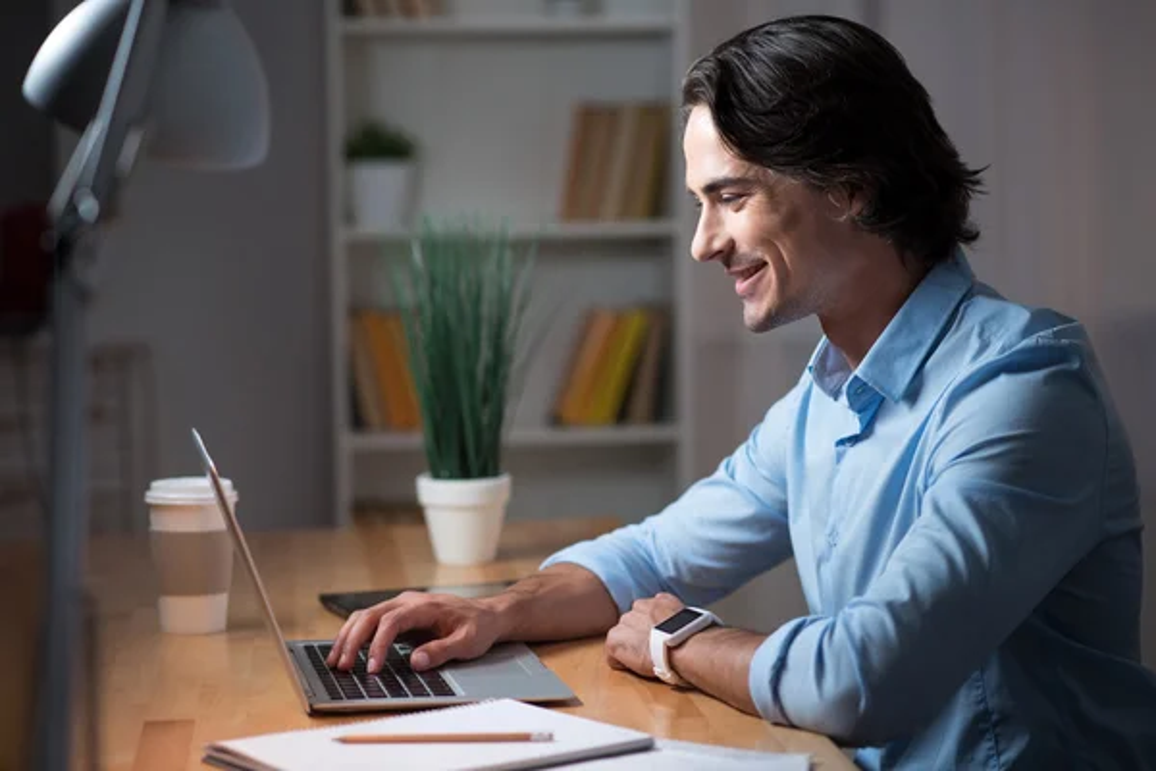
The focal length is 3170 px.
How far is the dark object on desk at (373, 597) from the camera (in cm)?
321.2
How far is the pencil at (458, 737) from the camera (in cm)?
259.8
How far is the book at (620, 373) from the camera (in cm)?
558.2
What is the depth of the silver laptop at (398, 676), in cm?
281.3
